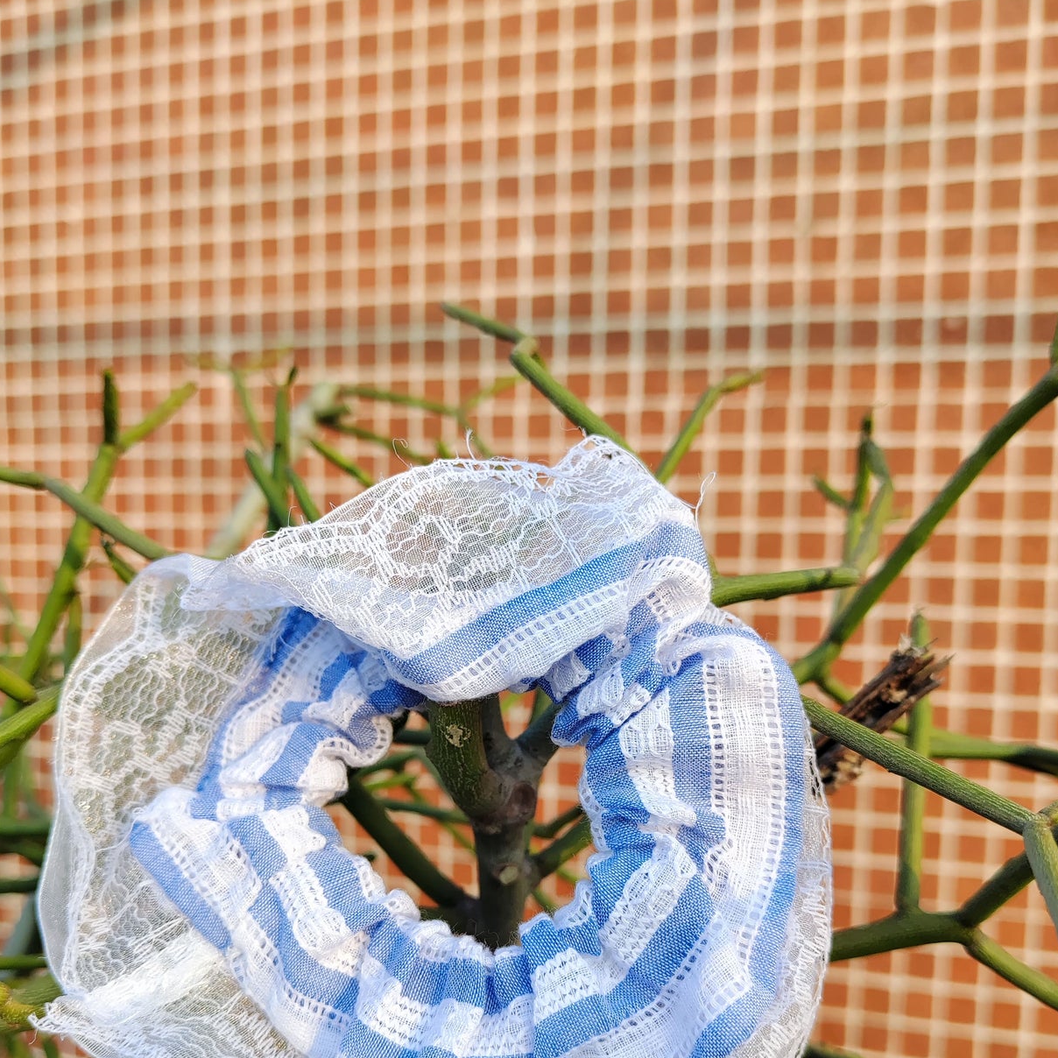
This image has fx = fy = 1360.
What's the range from the camera to the scrunchie near column 351, row 960? Round it. Spell it out. Answer: Twenty-four centimetres.
what is distance of the spot at column 167, row 725 to the camera
Round it. Spell it out. Answer: Twenty-seven centimetres.
From the camera's point of view, is the spot at column 317, row 587 more than 10 centimetres away? (yes/no) Answer: Yes.
What's the range from the camera to the spot at column 300, row 940? Round it. Spell it out. Answer: Twenty-three centimetres.
For this image, is the spot at column 256, row 677 less than 11 centimetres away from the camera? (yes/no) Answer: No.
